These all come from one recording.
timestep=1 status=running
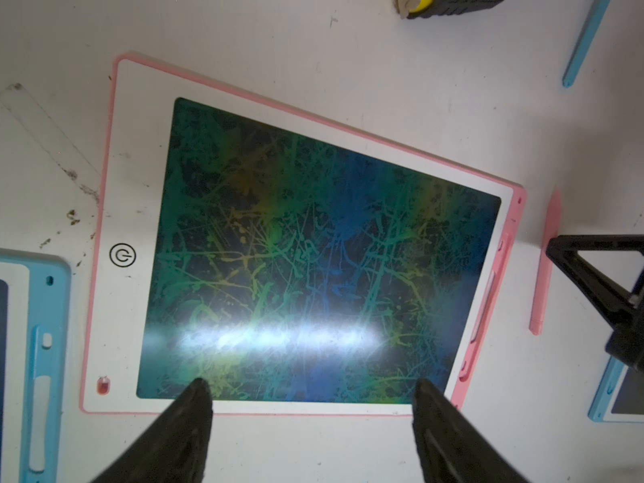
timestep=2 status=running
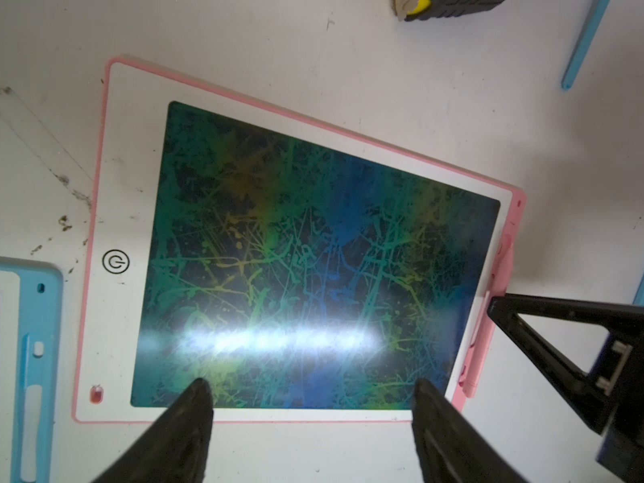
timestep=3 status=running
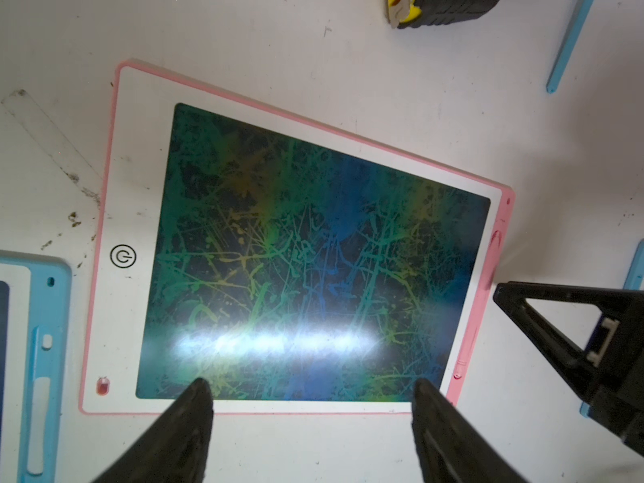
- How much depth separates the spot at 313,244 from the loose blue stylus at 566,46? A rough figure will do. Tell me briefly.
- That's about 40 millimetres.
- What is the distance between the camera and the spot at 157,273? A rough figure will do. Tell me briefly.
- The spot at 157,273 sits about 157 millimetres away.
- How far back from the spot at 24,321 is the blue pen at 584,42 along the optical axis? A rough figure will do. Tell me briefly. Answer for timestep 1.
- 75 millimetres.
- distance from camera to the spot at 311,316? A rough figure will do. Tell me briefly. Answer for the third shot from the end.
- 188 millimetres from the camera.
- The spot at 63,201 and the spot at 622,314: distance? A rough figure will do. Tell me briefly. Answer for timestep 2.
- Just about 316 millimetres.
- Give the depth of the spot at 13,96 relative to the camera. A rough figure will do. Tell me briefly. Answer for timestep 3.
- About 126 millimetres.
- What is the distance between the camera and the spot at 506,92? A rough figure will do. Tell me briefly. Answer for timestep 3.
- It's about 215 millimetres away.
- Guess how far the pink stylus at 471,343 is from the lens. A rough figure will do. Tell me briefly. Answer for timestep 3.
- Maybe 246 millimetres.
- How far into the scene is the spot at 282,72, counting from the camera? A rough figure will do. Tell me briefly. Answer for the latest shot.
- Roughly 163 millimetres from the viewpoint.
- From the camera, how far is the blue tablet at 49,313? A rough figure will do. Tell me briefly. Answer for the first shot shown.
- I'd estimate 141 millimetres.
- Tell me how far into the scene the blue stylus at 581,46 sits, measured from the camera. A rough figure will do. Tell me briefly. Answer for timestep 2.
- Roughly 213 millimetres from the viewpoint.
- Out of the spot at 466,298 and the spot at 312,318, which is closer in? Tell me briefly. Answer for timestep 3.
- The spot at 312,318, it seems.
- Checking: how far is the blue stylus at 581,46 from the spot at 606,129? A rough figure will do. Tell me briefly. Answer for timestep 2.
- I get 72 millimetres.
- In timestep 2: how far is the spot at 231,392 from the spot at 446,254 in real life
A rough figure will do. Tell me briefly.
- Approximately 179 millimetres.
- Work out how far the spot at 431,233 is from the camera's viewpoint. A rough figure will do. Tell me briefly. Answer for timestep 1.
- Estimated at 205 millimetres.
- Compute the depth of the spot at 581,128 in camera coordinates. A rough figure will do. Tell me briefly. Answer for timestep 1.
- 231 millimetres, roughly.
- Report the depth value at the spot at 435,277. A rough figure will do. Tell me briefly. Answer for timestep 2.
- The depth is 211 millimetres.
